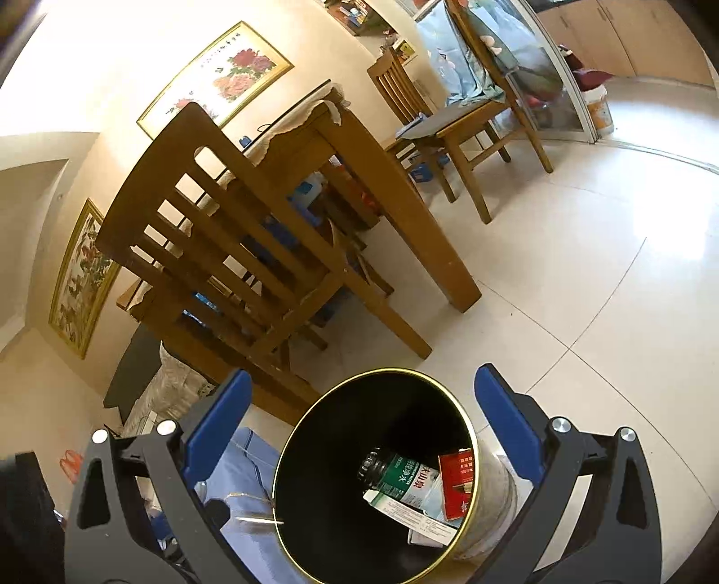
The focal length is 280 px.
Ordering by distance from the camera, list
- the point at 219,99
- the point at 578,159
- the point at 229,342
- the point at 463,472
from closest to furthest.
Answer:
the point at 463,472 → the point at 229,342 → the point at 578,159 → the point at 219,99

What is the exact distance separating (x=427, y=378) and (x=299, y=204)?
1.234m

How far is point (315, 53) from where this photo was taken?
1529 millimetres

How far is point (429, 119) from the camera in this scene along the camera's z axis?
3.514 feet

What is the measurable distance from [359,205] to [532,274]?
1.319 m

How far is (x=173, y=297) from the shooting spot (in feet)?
1.901

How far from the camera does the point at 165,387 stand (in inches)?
53.66

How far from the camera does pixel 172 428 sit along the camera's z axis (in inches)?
2.41

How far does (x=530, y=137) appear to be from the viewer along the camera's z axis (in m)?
0.877

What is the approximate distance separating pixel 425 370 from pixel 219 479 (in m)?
0.649

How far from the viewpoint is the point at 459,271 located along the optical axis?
0.769 meters

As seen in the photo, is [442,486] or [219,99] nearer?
[442,486]

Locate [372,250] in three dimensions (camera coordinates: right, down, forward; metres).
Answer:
(0.059, -0.230, 1.612)

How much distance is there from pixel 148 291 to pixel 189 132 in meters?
0.423

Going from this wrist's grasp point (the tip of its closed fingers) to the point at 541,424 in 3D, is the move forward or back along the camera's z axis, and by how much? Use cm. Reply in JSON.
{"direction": "back", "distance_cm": 6.4}

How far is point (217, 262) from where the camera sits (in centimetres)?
56.7

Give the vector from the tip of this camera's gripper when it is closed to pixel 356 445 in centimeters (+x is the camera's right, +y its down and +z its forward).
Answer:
(-0.9, 16.9, 19.4)

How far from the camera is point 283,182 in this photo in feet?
1.856

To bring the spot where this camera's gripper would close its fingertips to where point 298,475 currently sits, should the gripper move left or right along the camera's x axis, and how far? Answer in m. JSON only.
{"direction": "left", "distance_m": 0.080}

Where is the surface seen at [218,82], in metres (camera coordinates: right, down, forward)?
(-1.093, -1.565, 1.436)

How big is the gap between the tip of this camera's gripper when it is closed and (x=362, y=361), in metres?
0.913

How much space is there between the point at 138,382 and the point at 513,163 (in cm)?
350.1

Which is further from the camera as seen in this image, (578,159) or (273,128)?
(578,159)

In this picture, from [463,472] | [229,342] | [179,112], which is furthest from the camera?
[229,342]

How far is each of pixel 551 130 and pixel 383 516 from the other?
1749mm

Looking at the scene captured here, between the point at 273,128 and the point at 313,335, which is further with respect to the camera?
the point at 313,335

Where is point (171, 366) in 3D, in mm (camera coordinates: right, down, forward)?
(-1143, 459, 1325)
